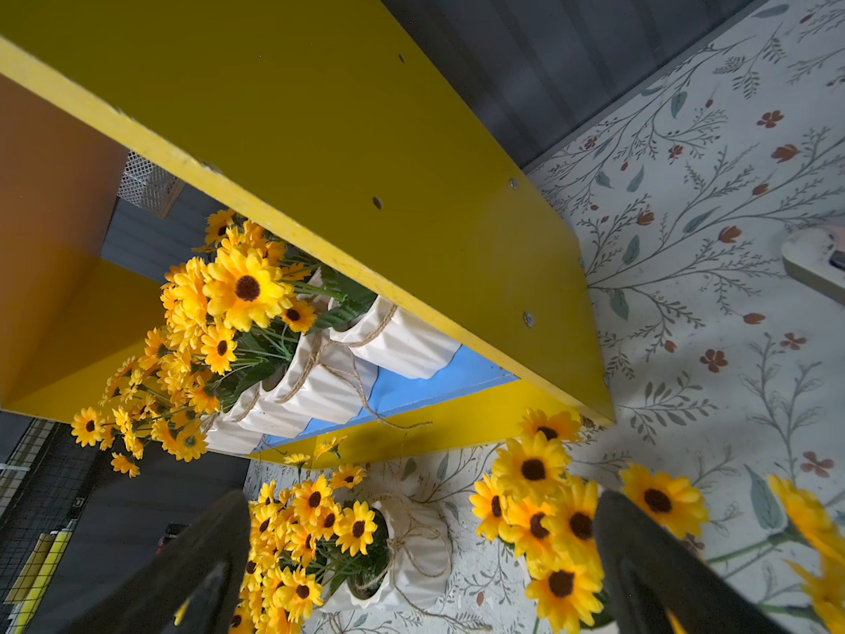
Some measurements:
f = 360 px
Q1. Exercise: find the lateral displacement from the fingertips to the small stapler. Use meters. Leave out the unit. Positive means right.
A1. 0.260

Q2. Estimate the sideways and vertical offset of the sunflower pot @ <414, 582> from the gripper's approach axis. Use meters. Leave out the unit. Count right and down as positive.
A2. (-0.015, 0.270)

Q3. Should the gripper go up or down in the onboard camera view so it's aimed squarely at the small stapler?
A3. up

